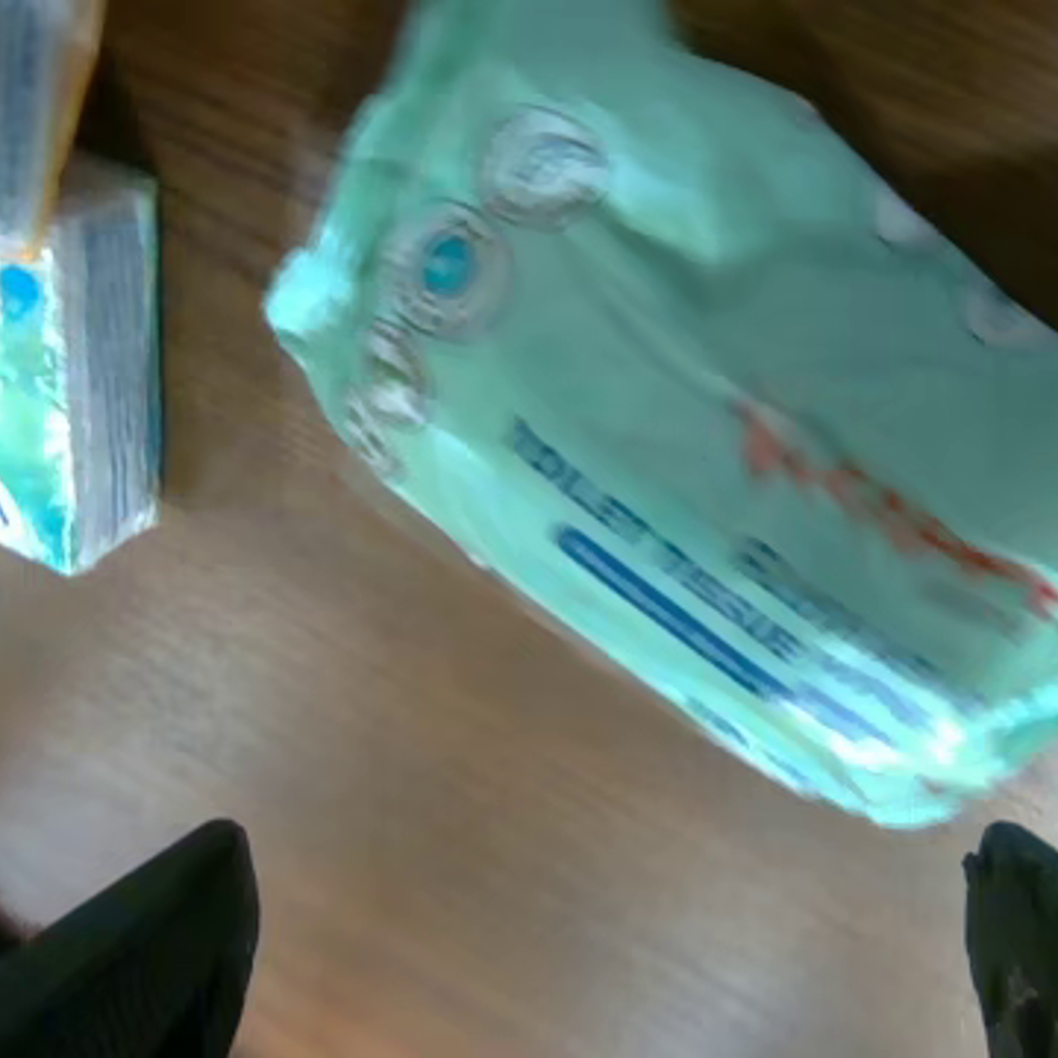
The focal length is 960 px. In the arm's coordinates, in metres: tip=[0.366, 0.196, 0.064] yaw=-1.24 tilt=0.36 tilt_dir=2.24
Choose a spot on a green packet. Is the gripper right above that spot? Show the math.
Green packet: pixel (656, 351)
Where the gripper would land: (675, 699)
Offset right in the image ~ -0.006 m
Offset up in the image ~ 0.040 m
Image right, in the arm's axes = (cos(yaw), sin(yaw)) = (cos(-1.24), sin(-1.24)) = (0.325, -0.946)
Image up, in the arm's axes = (-sin(yaw), cos(yaw)) = (0.946, 0.325)
Move = offset right * image right + offset up * image up = -0.006 * (0.325, -0.946) + 0.040 * (0.946, 0.325) = (0.036, 0.019) m
Target = tip + move = (0.366, 0.196) + (0.036, 0.019) = (0.402, 0.215) m
Distance to move = sqrt(0.036**2 + 0.019**2) = 0.041 m
Lined up (within 0.02 m)? 0.041 >= 0.02, so no
